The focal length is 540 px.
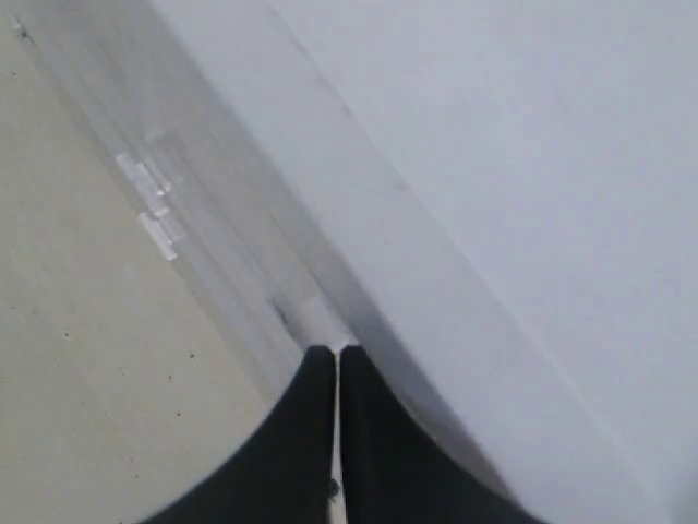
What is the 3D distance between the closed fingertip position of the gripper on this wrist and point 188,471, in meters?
0.209

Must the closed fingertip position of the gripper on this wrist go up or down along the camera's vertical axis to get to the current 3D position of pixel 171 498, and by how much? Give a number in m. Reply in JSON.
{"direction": "down", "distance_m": 0.103}

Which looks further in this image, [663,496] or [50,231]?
[50,231]

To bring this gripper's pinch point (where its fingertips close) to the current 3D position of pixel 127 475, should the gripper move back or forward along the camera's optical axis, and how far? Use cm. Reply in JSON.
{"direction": "forward", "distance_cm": 16.1}

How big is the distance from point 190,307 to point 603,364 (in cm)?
25.7

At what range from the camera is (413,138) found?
0.350 feet

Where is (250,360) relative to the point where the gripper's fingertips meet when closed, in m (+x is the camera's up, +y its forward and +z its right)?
(-0.039, 0.194, -0.056)

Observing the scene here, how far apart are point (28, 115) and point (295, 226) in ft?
0.992

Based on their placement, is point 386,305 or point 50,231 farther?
point 50,231

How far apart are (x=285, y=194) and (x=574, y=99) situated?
0.233ft

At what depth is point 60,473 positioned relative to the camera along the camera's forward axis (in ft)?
0.901

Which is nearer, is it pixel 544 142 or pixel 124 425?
pixel 544 142

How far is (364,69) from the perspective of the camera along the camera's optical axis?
0.109 meters

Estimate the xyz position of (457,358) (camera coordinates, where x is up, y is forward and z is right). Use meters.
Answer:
(-0.021, 0.093, 0.019)

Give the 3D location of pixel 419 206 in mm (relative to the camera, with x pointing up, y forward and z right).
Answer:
(6, 101, 14)

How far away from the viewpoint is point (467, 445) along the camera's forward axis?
9.1 centimetres

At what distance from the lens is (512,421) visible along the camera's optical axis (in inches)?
3.61

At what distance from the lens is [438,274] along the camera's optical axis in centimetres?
9.8

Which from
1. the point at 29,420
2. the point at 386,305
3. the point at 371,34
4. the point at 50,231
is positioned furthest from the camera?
the point at 50,231

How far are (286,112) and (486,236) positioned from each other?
0.045 metres

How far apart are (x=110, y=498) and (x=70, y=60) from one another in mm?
256

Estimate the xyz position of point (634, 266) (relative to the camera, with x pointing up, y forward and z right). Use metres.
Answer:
(-0.006, 0.110, 0.058)

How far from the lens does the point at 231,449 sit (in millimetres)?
297

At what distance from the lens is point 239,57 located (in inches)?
4.01

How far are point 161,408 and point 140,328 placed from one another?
0.046 metres

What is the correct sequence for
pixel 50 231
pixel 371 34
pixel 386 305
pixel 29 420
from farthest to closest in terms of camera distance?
pixel 50 231
pixel 29 420
pixel 371 34
pixel 386 305

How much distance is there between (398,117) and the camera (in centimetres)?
10.7
